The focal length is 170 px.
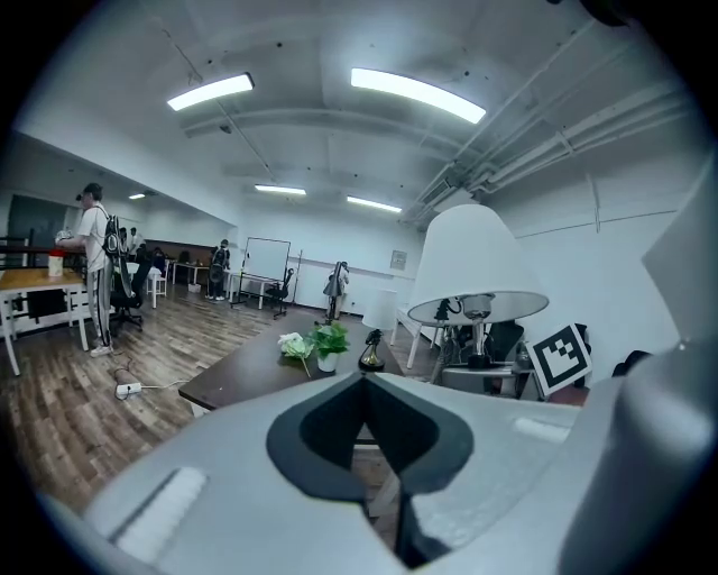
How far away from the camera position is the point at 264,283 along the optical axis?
3624 mm

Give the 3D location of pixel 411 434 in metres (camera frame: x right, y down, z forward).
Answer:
(0.024, 0.068, 0.064)

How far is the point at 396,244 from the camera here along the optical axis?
4.59m

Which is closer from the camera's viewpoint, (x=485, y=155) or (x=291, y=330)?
(x=291, y=330)

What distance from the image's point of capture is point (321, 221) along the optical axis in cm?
439.4

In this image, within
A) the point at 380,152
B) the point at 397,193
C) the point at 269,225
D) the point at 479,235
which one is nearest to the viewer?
the point at 479,235

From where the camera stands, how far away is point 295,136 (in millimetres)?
2188

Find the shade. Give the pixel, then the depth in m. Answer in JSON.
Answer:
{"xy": [471, 253], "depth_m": 0.175}

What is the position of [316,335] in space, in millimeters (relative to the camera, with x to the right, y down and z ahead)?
(-176, 188, 660)

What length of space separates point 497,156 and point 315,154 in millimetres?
3014

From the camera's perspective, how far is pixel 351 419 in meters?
0.09

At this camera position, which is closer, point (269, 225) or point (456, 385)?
point (456, 385)

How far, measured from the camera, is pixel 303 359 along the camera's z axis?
670 mm

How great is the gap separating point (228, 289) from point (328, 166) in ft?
12.65

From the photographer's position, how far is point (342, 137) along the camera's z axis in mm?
2165

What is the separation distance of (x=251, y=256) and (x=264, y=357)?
3.61 m

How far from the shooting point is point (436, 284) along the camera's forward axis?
0.638 feet

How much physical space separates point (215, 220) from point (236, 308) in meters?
2.76
